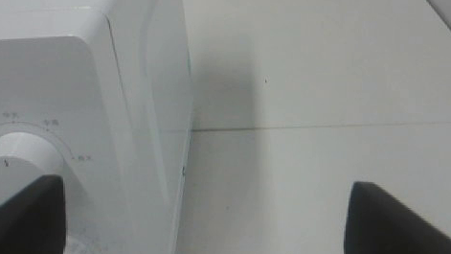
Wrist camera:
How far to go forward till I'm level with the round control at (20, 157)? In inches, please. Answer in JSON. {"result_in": 4.1}
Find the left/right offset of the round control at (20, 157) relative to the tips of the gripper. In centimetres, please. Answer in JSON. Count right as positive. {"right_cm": -8.8}
